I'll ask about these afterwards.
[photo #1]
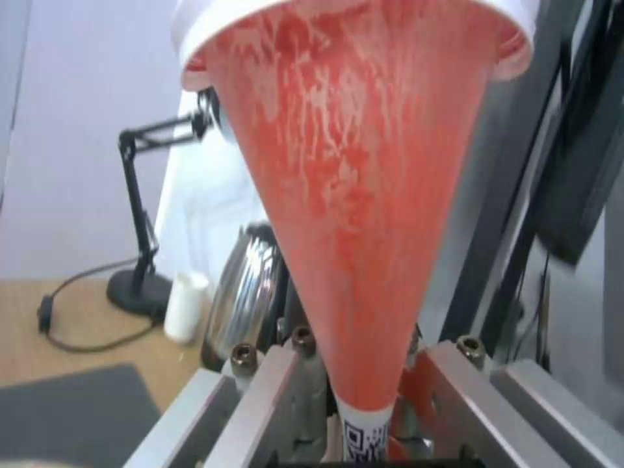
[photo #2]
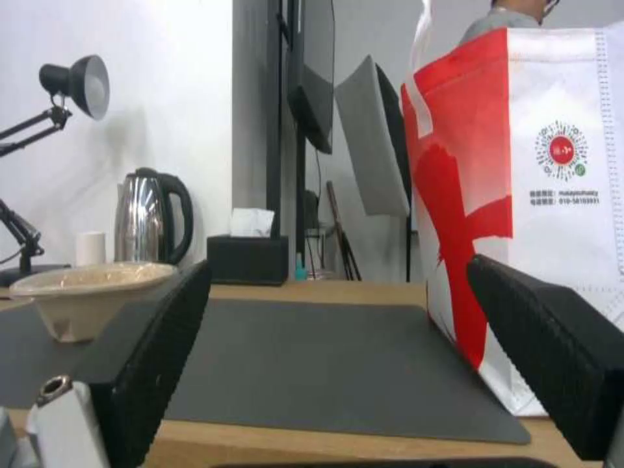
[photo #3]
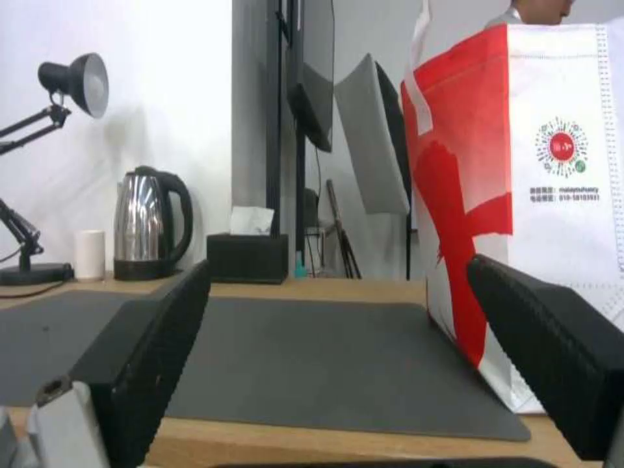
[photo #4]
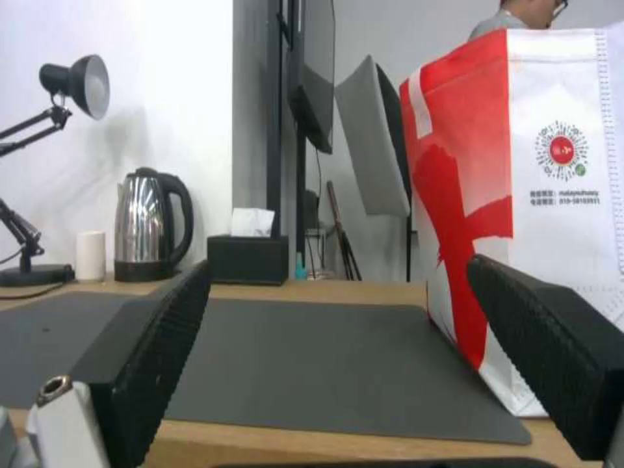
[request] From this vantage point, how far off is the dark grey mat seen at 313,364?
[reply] 390 millimetres
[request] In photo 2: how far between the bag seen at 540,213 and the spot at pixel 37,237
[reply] 1064 millimetres
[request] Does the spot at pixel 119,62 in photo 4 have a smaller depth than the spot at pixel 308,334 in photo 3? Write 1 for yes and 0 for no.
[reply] 0
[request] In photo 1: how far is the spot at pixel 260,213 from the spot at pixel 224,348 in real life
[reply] 268 millimetres
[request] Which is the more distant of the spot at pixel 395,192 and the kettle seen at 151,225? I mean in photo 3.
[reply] the spot at pixel 395,192
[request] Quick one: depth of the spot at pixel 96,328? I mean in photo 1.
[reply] 587 millimetres
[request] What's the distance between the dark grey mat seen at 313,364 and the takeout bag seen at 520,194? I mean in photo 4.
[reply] 261 millimetres
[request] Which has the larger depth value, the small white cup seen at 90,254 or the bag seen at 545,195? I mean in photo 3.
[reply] the small white cup
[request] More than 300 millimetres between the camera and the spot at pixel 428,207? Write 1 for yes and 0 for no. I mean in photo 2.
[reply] 1
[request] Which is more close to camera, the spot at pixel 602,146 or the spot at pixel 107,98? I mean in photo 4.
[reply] the spot at pixel 602,146
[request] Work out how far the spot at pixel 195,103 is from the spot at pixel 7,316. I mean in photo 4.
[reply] 590 millimetres
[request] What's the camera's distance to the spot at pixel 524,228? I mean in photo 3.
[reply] 289 millimetres
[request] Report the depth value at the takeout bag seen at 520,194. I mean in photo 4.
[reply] 291 millimetres
